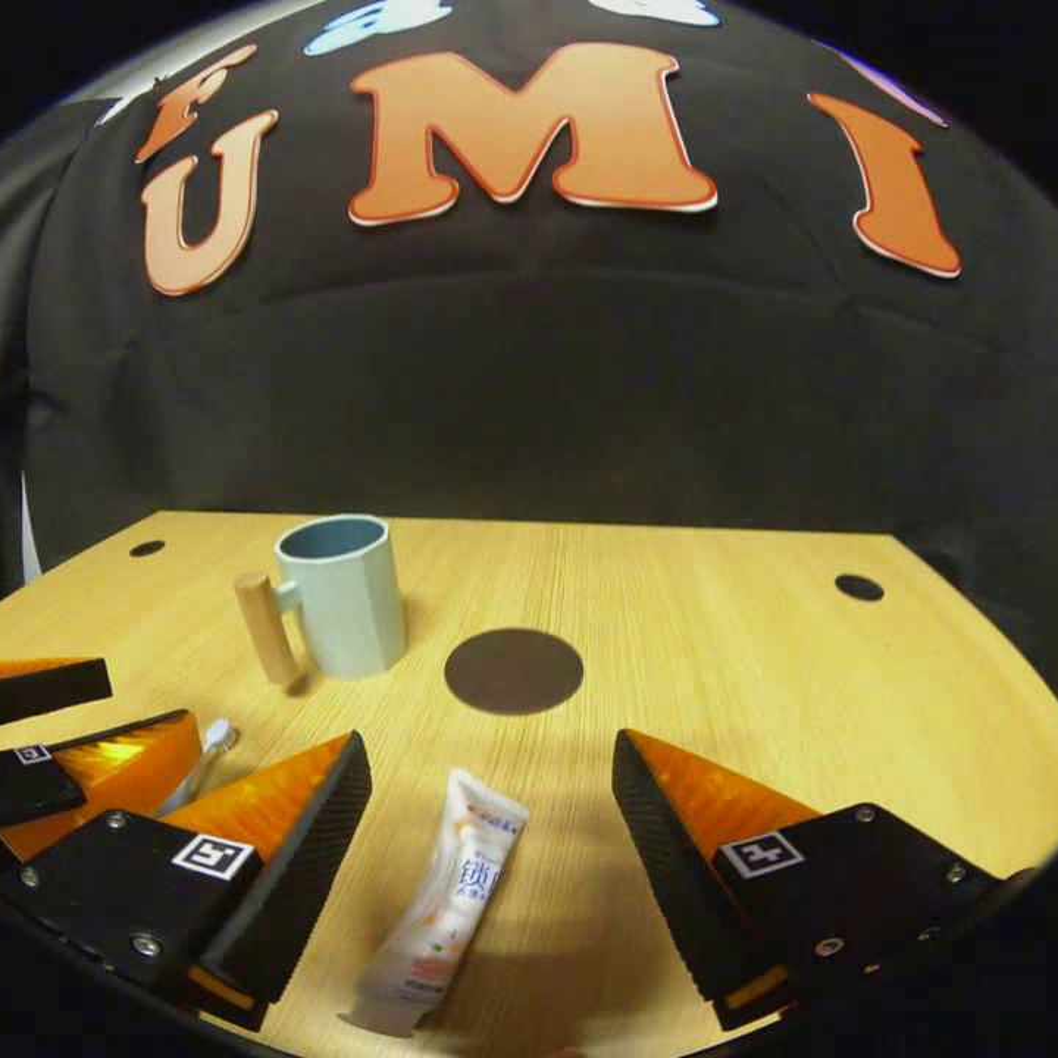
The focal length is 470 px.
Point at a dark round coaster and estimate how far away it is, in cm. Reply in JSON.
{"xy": [512, 670], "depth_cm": 27.6}
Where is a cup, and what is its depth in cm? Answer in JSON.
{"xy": [341, 637], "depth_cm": 25.8}
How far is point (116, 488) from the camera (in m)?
0.59
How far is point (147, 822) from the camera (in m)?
0.07
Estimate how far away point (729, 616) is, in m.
0.31
